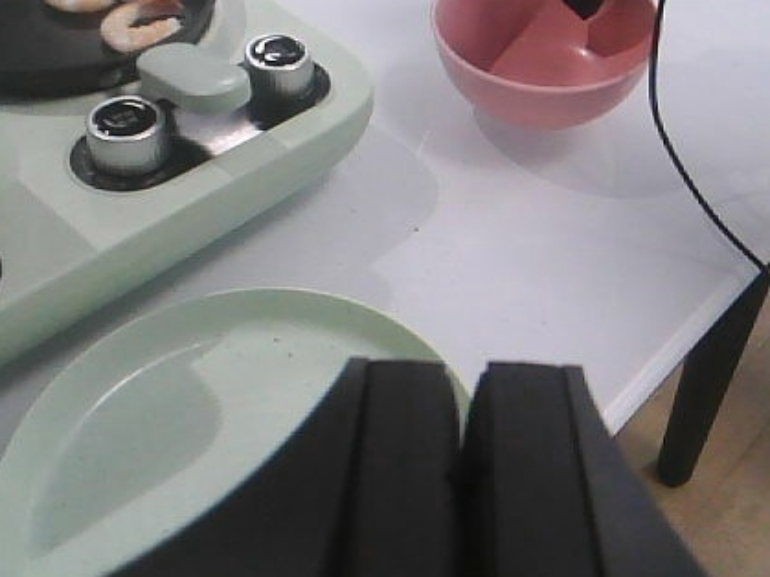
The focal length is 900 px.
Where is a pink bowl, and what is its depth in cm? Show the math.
Position in the image: (532, 65)
Endpoints: (436, 40), (649, 40)
Apparent size = 649 - 436 = 213 px
Actual size: about 13.2 cm
Depth = focal length * actual size / apparent size = 900 * 13.2 / 213 = 55.8 cm
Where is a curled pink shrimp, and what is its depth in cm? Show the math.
Position in the image: (144, 22)
Endpoints: (102, 36), (182, 11)
Apparent size = sqrt((182 - 102)^2 + (36 - 11)^2) = 84 px
Actual size: about 4.6 cm
Depth = focal length * actual size / apparent size = 900 * 4.6 / 84 = 49.3 cm
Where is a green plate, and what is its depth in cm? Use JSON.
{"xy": [147, 429], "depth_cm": 37.4}
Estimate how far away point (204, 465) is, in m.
0.366
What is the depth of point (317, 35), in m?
0.490
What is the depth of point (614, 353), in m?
0.436
